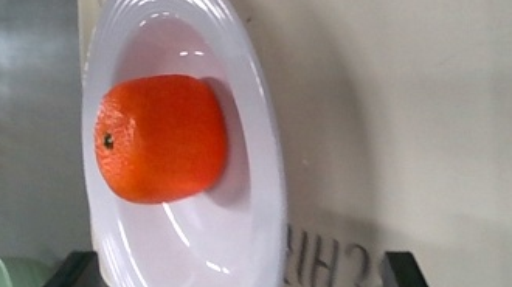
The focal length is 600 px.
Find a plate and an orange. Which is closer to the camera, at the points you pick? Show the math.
Plate: pixel (193, 266), depth ≈ 34.8 cm
Orange: pixel (162, 145), depth ≈ 29.2 cm
Compare the depths: 29.2 < 34.8
Closer to the camera: orange
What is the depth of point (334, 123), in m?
0.26
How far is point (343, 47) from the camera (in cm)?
25.0
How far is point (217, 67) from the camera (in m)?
0.32
